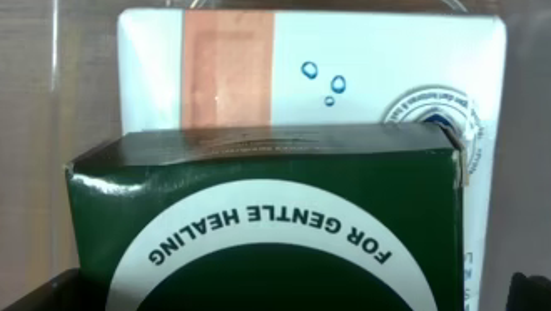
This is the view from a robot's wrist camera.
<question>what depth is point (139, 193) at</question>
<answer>About 88 mm</answer>
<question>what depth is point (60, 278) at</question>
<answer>About 90 mm</answer>
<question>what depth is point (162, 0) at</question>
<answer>About 185 mm</answer>
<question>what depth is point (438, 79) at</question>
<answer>About 101 mm</answer>
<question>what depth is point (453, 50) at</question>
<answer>About 100 mm</answer>
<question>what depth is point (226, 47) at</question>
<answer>About 106 mm</answer>
